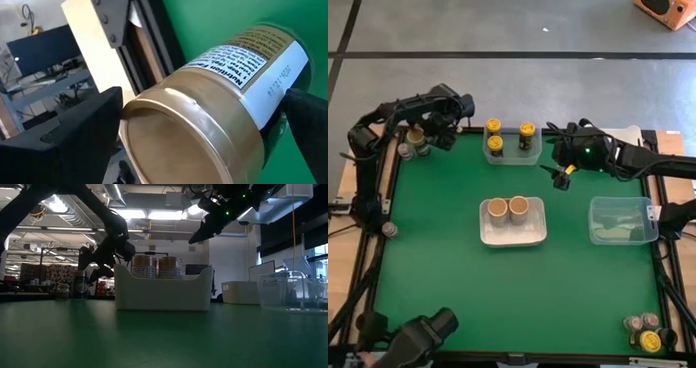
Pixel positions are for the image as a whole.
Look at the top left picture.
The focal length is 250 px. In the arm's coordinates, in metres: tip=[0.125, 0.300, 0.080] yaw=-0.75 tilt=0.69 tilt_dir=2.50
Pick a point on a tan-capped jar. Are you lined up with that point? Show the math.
Tan-capped jar: at (215, 116)
Where the gripper would land if lowered straight down: (267, 45)
Offset right in the image ≈ 0.017 m (measured parallel to the ground, though from here the point appears left of the landing spot)
Offset up in the image ≈ 0.008 m (measured parallel to the ground, though from here the point appears below the landing spot)
Image right, in the arm's axes = (cos(yaw), sin(yaw)) = (cos(-0.75), sin(-0.75)) = (0.732, -0.682)
Image up, in the arm's axes = (-sin(yaw), cos(yaw)) = (0.682, 0.732)
Move = offset right × image right + offset up × image up = 0.017 × (0.732, -0.682) + 0.008 × (0.682, 0.732) = (0.018, -0.006) m
Target = tip + move = (0.125, 0.300) + (0.018, -0.006) = (0.143, 0.294) m
Distance to move = √(0.018² + (-0.006)²) = 0.019 m
Lined up (within 0.02 m)? 0.019 < 0.02, so yes
